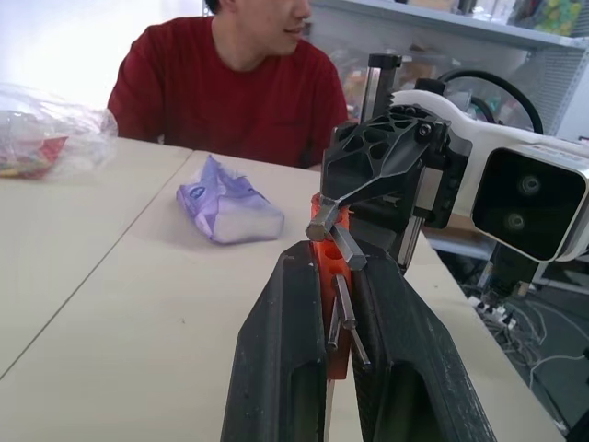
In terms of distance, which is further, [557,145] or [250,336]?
[557,145]

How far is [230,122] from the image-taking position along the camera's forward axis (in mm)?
803

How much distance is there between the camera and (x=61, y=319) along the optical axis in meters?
0.271

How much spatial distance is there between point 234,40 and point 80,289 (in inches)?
24.98

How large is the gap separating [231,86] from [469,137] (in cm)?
70.6

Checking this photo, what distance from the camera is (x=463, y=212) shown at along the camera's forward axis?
171mm

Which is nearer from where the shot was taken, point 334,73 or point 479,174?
point 479,174

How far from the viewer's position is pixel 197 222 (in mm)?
405

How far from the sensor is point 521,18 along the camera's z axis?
1.278m

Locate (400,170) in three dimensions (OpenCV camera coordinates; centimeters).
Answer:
(3.9, -1.9, 13.3)

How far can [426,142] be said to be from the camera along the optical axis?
154 millimetres

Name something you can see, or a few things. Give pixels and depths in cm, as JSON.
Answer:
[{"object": "holder", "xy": [323, 276], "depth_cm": 7.8}, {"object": "red shirt", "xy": [229, 83], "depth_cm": 78.3}]

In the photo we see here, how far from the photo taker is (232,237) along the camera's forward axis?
0.407 metres

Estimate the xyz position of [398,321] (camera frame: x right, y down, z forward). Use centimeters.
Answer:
(1.8, 1.7, 6.4)

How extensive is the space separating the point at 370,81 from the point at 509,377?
0.968 ft

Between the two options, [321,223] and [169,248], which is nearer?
[321,223]

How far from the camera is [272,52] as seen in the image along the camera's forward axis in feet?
2.537

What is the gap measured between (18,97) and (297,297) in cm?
60.9
